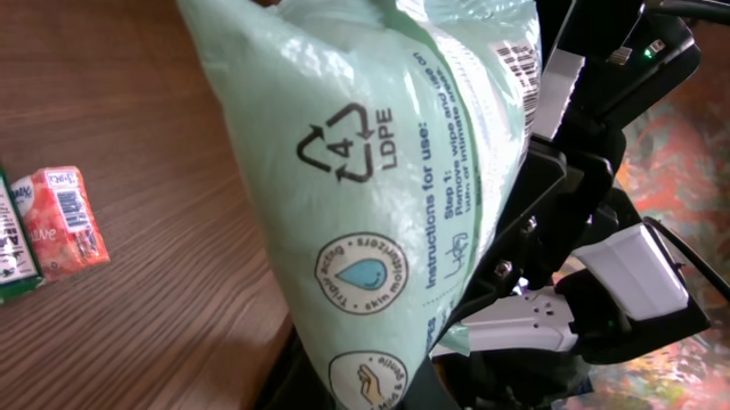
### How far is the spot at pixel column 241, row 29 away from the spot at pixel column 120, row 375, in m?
About 0.350 meters

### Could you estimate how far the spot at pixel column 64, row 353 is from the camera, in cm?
About 26.9 centimeters

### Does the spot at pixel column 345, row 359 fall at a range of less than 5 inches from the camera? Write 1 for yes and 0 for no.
1

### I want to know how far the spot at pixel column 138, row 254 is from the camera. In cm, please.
About 34.6 centimeters

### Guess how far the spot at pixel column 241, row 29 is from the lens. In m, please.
About 0.050 meters

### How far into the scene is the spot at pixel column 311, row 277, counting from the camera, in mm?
About 60 millimeters

